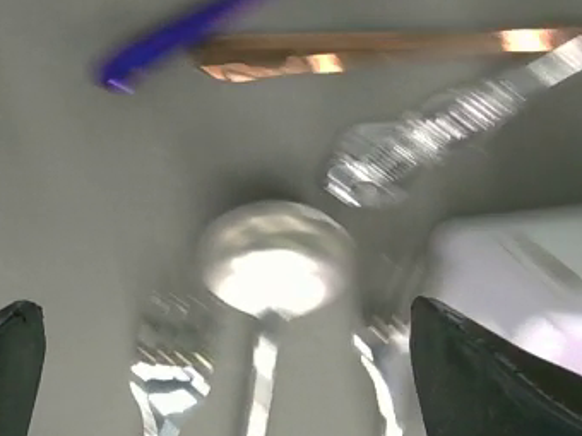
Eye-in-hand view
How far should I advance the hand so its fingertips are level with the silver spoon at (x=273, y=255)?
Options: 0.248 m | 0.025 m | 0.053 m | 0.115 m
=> 0.053 m
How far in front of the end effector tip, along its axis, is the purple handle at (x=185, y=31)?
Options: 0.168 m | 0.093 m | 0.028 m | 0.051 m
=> 0.093 m
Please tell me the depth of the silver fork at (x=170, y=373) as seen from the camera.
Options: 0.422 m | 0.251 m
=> 0.251 m
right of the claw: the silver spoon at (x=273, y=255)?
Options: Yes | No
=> Yes
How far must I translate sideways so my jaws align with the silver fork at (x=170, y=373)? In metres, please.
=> 0.020 m to the left
